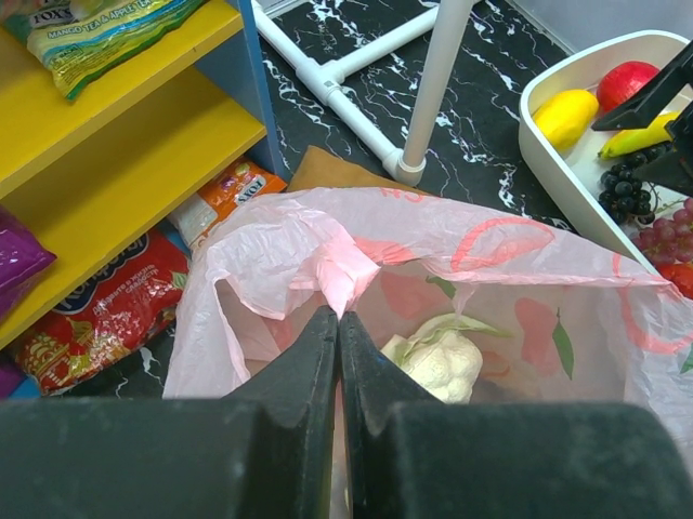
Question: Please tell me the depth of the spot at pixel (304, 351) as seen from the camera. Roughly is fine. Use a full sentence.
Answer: Relative to the camera, the spot at pixel (304, 351) sits at a depth of 4 in.

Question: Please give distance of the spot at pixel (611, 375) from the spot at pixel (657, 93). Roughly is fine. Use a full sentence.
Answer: The vector from the spot at pixel (611, 375) to the spot at pixel (657, 93) has a length of 11 in.

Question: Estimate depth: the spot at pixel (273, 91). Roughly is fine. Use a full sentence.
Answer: In this image, the depth of the spot at pixel (273, 91) is roughly 26 in.

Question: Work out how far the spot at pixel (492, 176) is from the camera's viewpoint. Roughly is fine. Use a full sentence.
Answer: The range from the camera to the spot at pixel (492, 176) is 24 in.

